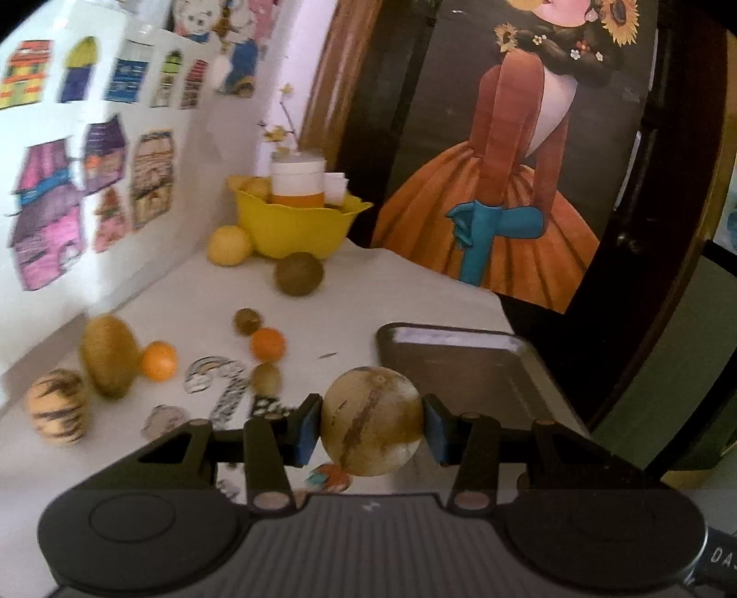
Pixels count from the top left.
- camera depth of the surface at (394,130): 70.5 cm
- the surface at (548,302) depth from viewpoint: 87.8 cm
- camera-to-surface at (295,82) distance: 48.2 cm
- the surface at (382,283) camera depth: 51.4 cm
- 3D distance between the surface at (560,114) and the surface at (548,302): 51.9 cm
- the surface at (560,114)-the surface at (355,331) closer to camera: the surface at (355,331)
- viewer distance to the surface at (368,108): 68.4 cm
